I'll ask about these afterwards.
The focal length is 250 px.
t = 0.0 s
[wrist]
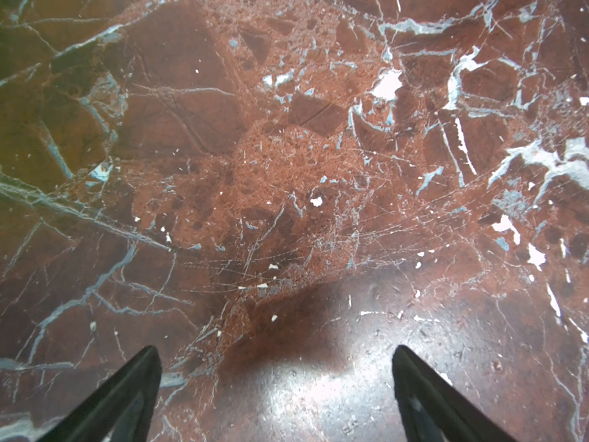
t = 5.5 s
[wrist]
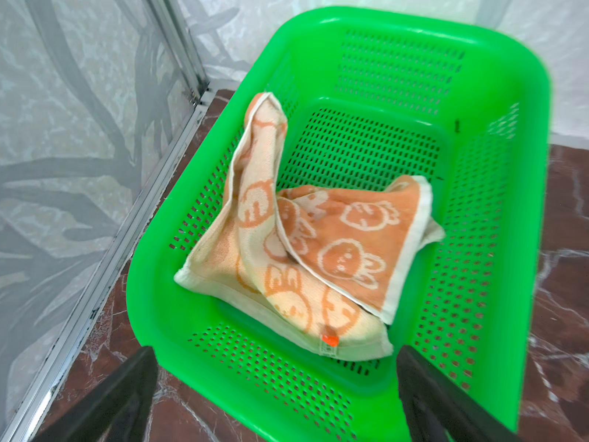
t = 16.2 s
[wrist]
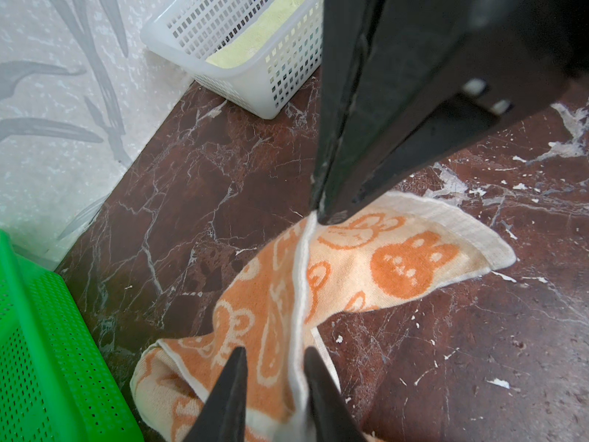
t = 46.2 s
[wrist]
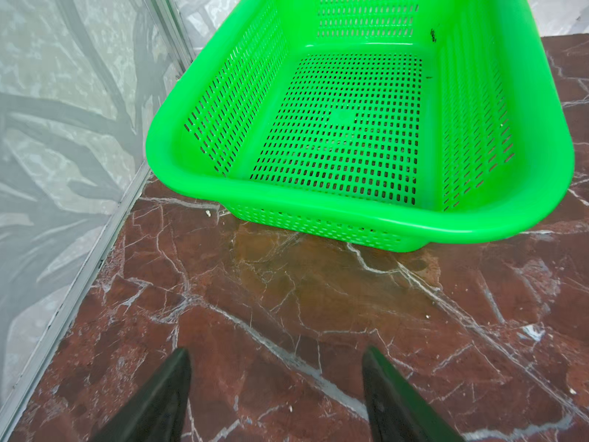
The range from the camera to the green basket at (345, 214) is one hundred thirty-one millimetres.
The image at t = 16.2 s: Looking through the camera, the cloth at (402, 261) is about one hundred seventy-seven millimetres away.
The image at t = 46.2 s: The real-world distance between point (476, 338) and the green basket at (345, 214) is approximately one hundred forty-one millimetres.
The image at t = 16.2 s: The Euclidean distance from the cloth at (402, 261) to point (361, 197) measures ninety-four millimetres.
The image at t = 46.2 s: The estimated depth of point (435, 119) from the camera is two hundred eighty millimetres.
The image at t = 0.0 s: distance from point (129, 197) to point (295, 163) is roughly ninety-six millimetres
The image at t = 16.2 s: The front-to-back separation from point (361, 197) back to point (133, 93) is three hundred ten millimetres.
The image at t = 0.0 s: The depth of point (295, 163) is one hundred forty-four millimetres.
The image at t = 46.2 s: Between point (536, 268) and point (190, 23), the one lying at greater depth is point (190, 23).
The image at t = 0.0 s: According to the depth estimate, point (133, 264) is one hundred thirty-one millimetres from the camera.
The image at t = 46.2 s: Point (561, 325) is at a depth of one hundred eighty-five millimetres.
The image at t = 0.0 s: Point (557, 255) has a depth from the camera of one hundred fifty-two millimetres.
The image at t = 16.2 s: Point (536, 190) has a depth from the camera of two hundred thirty-four millimetres.
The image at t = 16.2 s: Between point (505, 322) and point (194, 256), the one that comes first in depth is point (505, 322).
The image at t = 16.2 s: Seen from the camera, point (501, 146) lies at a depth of two hundred fifty-eight millimetres.
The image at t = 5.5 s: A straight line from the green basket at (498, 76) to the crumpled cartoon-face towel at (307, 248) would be two hundred forty-eight millimetres long.
